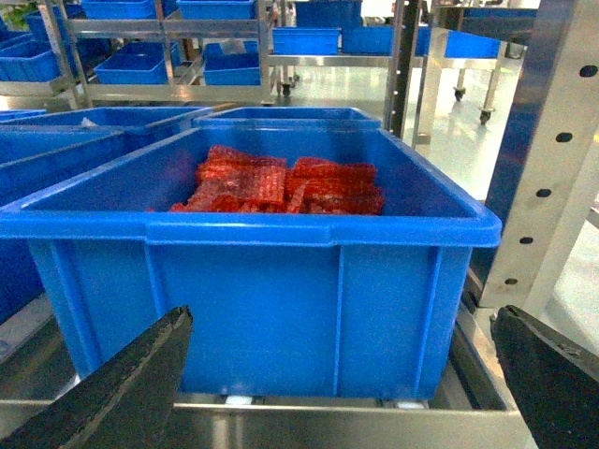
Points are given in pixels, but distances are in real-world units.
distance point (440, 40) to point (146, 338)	0.97 m.
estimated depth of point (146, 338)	0.08 m.
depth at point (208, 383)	0.31 m.
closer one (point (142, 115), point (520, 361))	Point (520, 361).
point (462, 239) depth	0.24 m.
